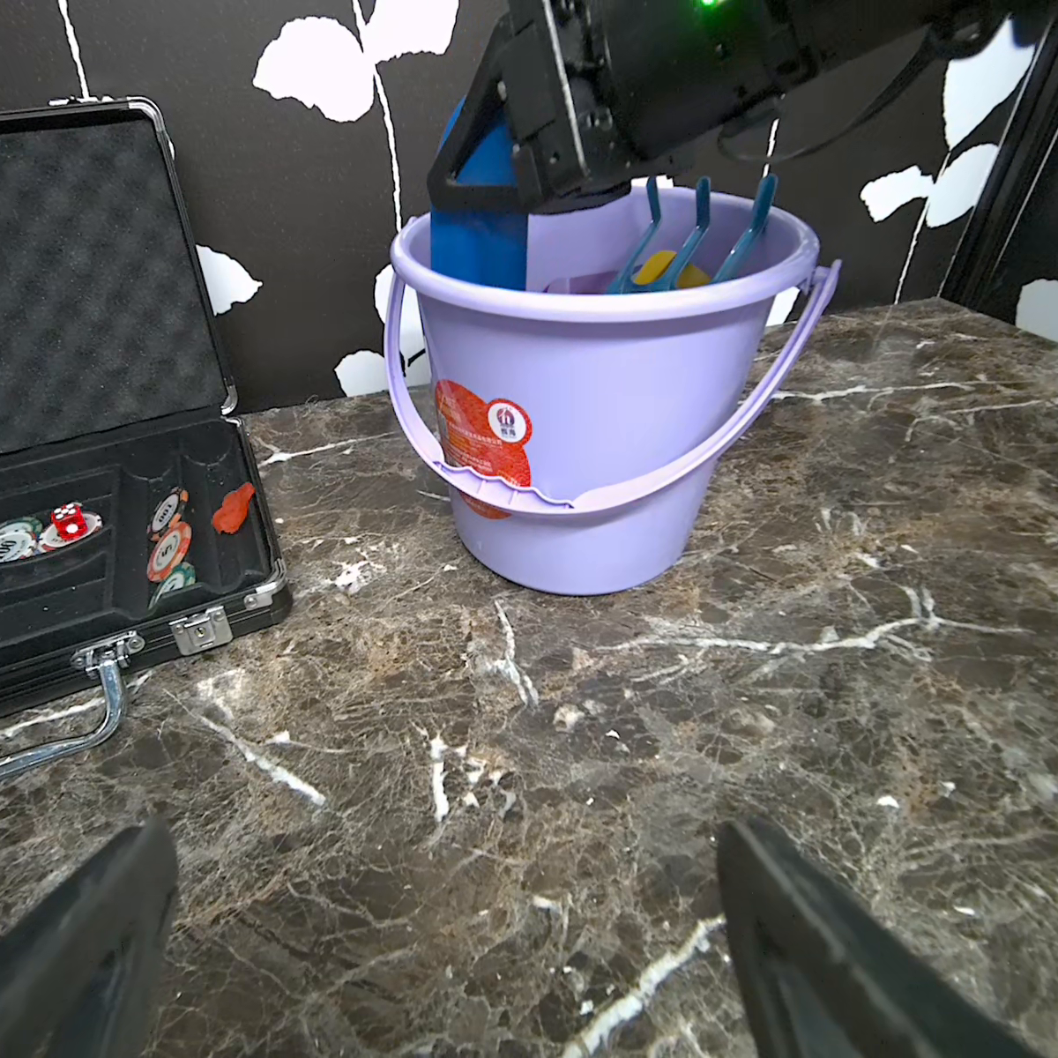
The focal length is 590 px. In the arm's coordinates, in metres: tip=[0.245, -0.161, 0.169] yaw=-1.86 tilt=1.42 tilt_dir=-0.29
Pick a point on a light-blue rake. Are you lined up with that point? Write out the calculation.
Light-blue rake: pixel (698, 231)
Spot straight below the gripper: below the image
Error right in the image ≈ 0.147 m
Error up in the image ≈ 0.311 m
Image right, in the arm's axes = (cos(yaw), sin(yaw)) = (cos(-1.86), sin(-1.86)) = (-0.285, -0.958)
Image up, in the arm's axes = (-sin(yaw), cos(yaw)) = (0.958, -0.285)
Move = error right * image right + error up * image up = 0.147 * (-0.285, -0.958) + 0.311 * (0.958, -0.285) = (0.256, -0.229) m
Target = tip + move = (0.245, -0.161) + (0.256, -0.229) = (0.501, -0.390) m
Length of the move = sqrt(0.256^2 + (-0.229)^2) = 0.343 m
Lined up (within 0.02 m)? 0.343 >= 0.02, so no
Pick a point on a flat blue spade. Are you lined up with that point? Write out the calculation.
Flat blue spade: pixel (475, 230)
Spot straight below the gripper: below the image
Error right in the image ≈ 0.019 m
Error up in the image ≈ 0.253 m
Image right, in the arm's axes = (cos(yaw), sin(yaw)) = (cos(-1.86), sin(-1.86)) = (-0.285, -0.958)
Image up, in the arm's axes = (-sin(yaw), cos(yaw)) = (0.958, -0.285)
Move = error right * image right + error up * image up = 0.019 * (-0.285, -0.958) + 0.253 * (0.958, -0.285) = (0.237, -0.090) m
Target = tip + move = (0.245, -0.161) + (0.237, -0.090) = (0.482, -0.251) m
Length of the move = sqrt(0.237^2 + (-0.090)^2) = 0.254 m
Lined up (within 0.02 m)? 0.254 >= 0.02, so no
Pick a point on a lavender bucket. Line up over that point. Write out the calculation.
Lavender bucket: pixel (618, 459)
Spot straight below the gripper: below the image
Error right in the image ≈ 0.083 m
Error up in the image ≈ 0.197 m
Image right, in the arm's axes = (cos(yaw), sin(yaw)) = (cos(-1.86), sin(-1.86)) = (-0.285, -0.958)
Image up, in the arm's axes = (-sin(yaw), cos(yaw)) = (0.958, -0.285)
Move = error right * image right + error up * image up = 0.083 * (-0.285, -0.958) + 0.197 * (0.958, -0.285) = (0.165, -0.136) m
Target = tip + move = (0.245, -0.161) + (0.165, -0.136) = (0.410, -0.297) m
Length of the move = sqrt(0.165^2 + (-0.136)^2) = 0.214 m
Lined up before moving (within 0.02 m)? 0.214 >= 0.02, so no
